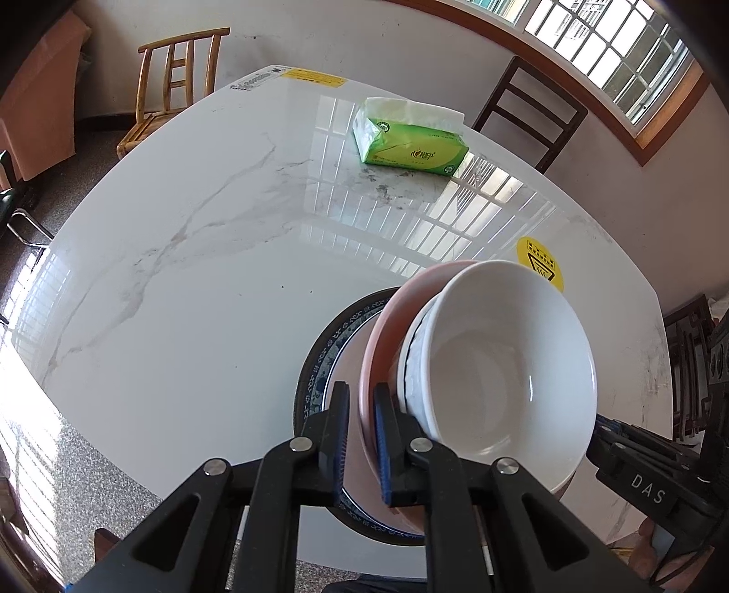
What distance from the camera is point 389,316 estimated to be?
0.122 metres

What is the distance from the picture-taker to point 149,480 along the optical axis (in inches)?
5.39

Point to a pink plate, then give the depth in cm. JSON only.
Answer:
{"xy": [387, 337], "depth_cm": 12.1}

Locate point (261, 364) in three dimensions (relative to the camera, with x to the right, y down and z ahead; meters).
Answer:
(-0.072, 0.036, 0.195)

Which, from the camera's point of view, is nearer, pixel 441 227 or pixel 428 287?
pixel 428 287

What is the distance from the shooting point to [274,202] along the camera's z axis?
10.03 inches

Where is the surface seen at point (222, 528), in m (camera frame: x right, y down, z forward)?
(-0.034, 0.053, 0.048)

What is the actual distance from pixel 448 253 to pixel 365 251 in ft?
0.304

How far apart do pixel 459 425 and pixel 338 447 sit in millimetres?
97

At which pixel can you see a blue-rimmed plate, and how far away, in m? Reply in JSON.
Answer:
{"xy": [318, 360], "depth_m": 0.177}

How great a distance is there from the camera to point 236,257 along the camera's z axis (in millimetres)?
223

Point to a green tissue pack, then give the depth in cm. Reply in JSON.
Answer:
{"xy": [410, 146], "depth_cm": 28.1}

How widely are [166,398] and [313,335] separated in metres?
0.128

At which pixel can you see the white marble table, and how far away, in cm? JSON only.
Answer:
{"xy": [182, 273], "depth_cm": 20.5}

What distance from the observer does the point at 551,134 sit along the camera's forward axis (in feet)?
2.403

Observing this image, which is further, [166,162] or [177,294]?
[166,162]

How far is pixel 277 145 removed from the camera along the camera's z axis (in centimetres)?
29.2

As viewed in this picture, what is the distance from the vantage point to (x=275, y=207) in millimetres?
253

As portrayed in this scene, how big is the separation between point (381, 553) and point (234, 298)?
0.770ft

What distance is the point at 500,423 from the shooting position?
0.146 meters

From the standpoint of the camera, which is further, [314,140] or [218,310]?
[314,140]
